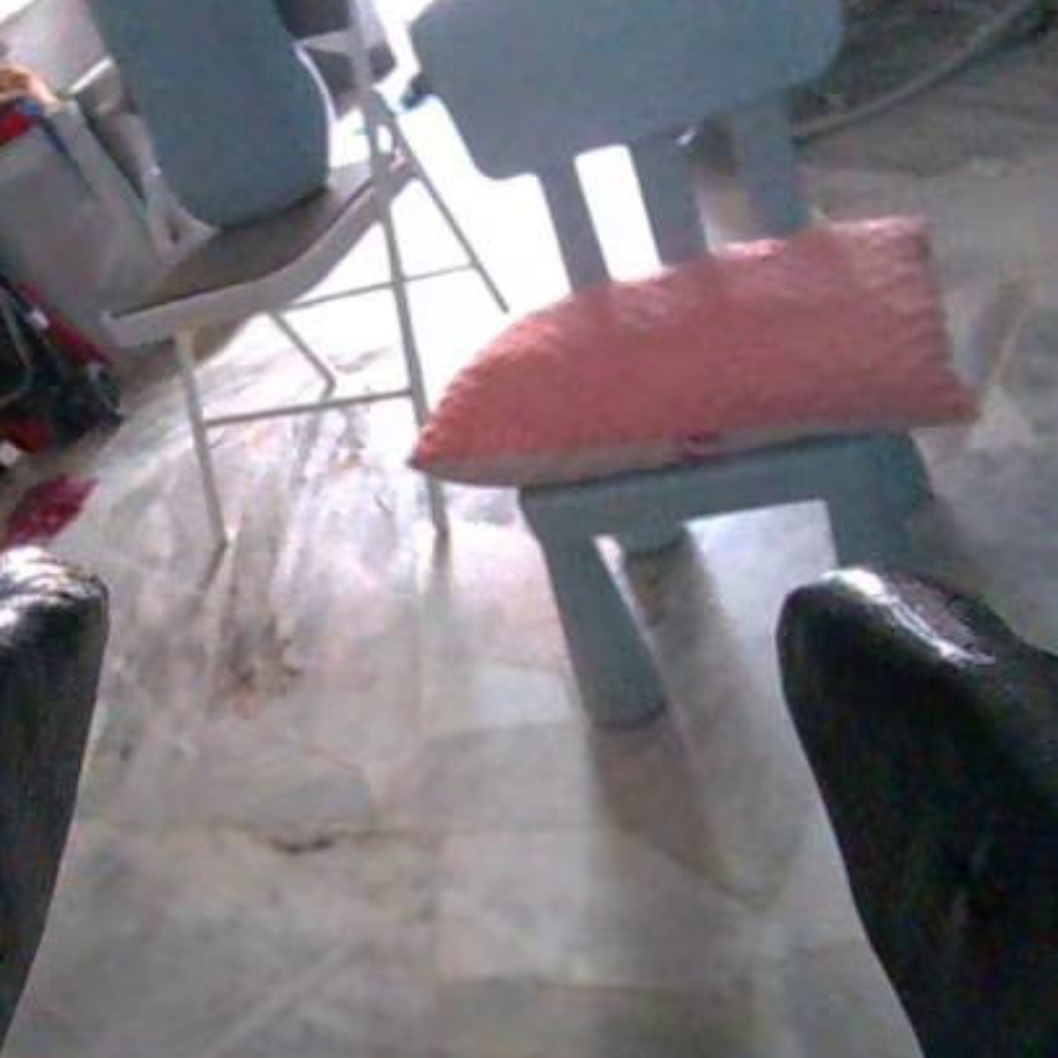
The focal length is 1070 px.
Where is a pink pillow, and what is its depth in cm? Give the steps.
Location: (796, 337)
Edge pixels: (447, 392), (941, 316)
Size in the image = sqrt((941 - 447)**2 + (392 - 316)**2) = 500 px
Real size ~ 39.1 cm
Depth = focal length * real size / size in the image = 1070 * 39.1 / 500 = 83.7 cm
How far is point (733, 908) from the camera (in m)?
0.87
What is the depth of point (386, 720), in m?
1.20
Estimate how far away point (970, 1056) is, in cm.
7.4
